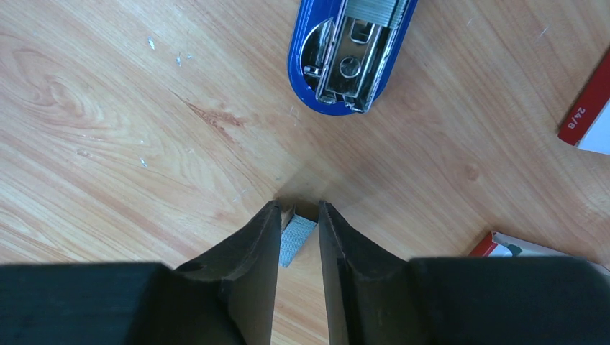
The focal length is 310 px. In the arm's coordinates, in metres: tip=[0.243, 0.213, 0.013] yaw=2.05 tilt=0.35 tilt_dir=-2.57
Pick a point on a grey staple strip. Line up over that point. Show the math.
Grey staple strip: pixel (299, 229)
Going straight down, the gripper lands at: (289, 208)
Error right in the picture ≈ 0.005 m
Error up in the picture ≈ -0.010 m
Picture right, in the arm's axes = (cos(yaw), sin(yaw)) = (cos(2.05), sin(2.05)) = (-0.461, 0.887)
Picture up, in the arm's axes = (-sin(yaw), cos(yaw)) = (-0.887, -0.461)
Move = error right × picture right + error up × picture up = 0.005 × (-0.461, 0.887) + (-0.010) × (-0.887, -0.461) = (0.007, 0.009) m
Target = tip + move = (0.243, 0.213) + (0.007, 0.009) = (0.250, 0.222) m
Length of the move = √(0.007² + 0.009²) = 0.011 m
Lined up before the move (within 0.02 m)? 0.011 < 0.02, so yes
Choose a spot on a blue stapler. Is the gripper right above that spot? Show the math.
Blue stapler: pixel (350, 31)
Going straight down, the gripper lands at: (289, 208)
Error right in the picture ≈ 0.021 m
Error up in the picture ≈ 0.082 m
Picture right, in the arm's axes = (cos(yaw), sin(yaw)) = (cos(2.05), sin(2.05)) = (-0.461, 0.887)
Picture up, in the arm's axes = (-sin(yaw), cos(yaw)) = (-0.887, -0.461)
Move = error right × picture right + error up × picture up = 0.021 × (-0.461, 0.887) + 0.082 × (-0.887, -0.461) = (-0.082, -0.019) m
Target = tip + move = (0.243, 0.213) + (-0.082, -0.019) = (0.161, 0.194) m
Length of the move = √((-0.082)² + (-0.019)²) = 0.084 m
Lined up (within 0.02 m)? 0.084 ≥ 0.02, so no
